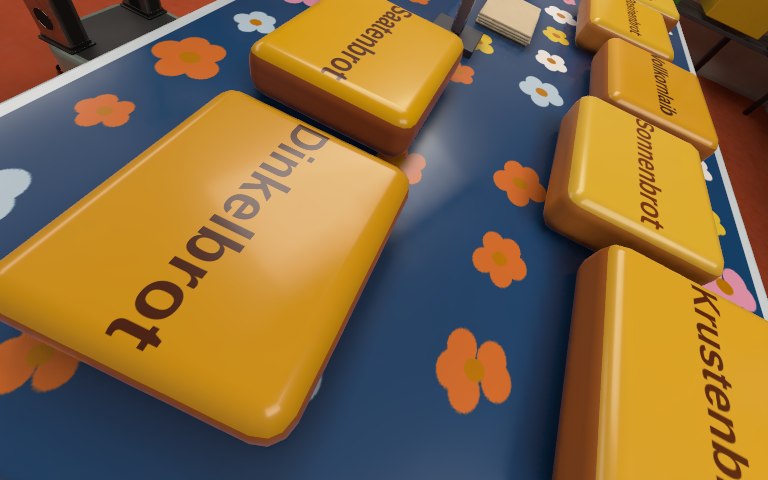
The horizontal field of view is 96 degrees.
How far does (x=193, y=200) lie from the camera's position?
337 millimetres

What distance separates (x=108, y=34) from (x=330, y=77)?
138.5 centimetres

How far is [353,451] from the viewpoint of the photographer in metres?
0.34

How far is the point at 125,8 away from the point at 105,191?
164.0 centimetres

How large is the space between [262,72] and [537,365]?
55.8cm

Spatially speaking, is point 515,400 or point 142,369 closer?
point 142,369

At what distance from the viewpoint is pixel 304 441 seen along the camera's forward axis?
1.081 feet

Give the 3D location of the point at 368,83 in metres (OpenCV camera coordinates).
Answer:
(-0.023, -0.231, 0.511)

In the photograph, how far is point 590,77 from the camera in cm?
88.5

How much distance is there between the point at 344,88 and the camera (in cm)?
49.8

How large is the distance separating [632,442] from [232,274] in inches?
15.50

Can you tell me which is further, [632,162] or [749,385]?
[632,162]

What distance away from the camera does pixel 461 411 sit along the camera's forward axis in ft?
1.25

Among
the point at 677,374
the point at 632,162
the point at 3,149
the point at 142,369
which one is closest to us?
the point at 142,369

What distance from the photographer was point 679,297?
17.05 inches

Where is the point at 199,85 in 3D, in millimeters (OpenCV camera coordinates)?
(-291, -244, 547)

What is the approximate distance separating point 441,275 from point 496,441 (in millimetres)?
199

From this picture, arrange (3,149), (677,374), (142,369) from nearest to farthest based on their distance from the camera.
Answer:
(142,369) → (677,374) → (3,149)

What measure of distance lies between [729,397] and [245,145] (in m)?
0.59

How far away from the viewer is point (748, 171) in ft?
8.56

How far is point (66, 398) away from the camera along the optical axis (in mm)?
303

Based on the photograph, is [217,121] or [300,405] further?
[217,121]

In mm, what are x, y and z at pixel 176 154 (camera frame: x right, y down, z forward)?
(-216, -89, 361)
